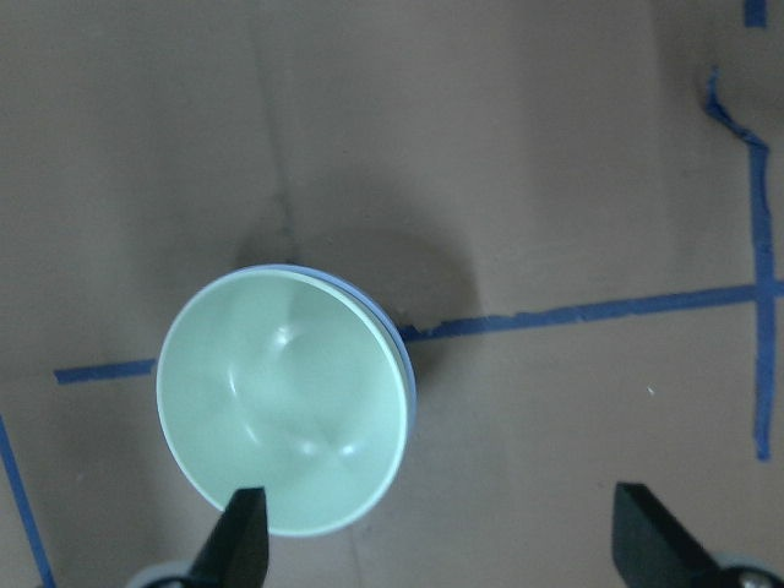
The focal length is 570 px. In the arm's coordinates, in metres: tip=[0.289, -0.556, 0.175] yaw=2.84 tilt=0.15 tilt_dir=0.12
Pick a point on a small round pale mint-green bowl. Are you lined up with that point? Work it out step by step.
Small round pale mint-green bowl: pixel (287, 397)
Going straight down, the gripper lands at: (457, 348)
Error right in the picture ≈ -0.102 m
Error up in the picture ≈ -0.030 m
Picture right, in the arm's axes = (cos(yaw), sin(yaw)) = (cos(2.84), sin(2.84)) = (-0.955, 0.297)
Picture up, in the arm's axes = (-sin(yaw), cos(yaw)) = (-0.297, -0.955)
Move = error right × picture right + error up × picture up = -0.102 × (-0.955, 0.297) + (-0.030) × (-0.297, -0.955) = (0.106, -0.002) m
Goal = tip + move = (0.289, -0.556) + (0.106, -0.002) = (0.395, -0.558) m
Distance to move = √(0.106² + (-0.002)²) = 0.106 m
Lined up (within 0.02 m)? 0.106 ≥ 0.02, so no
